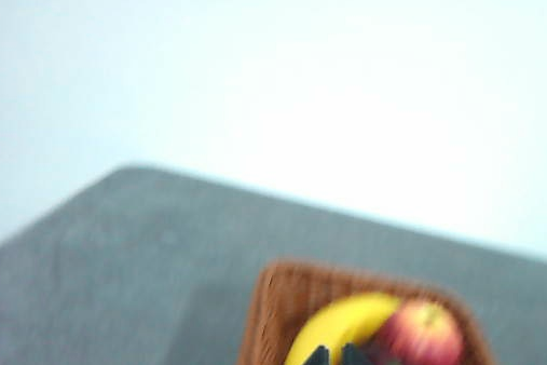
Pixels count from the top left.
**Question:** Dragging the dark red apple near (415, 349) to the right in the image: away from the centre or toward the centre?
**Answer:** away from the centre

**Question:** Which way should the camera turn, left or right, for the dark red apple near (415, 349) to still be visible after whatever is at the centre of the current view has left the frame?
**Answer:** right

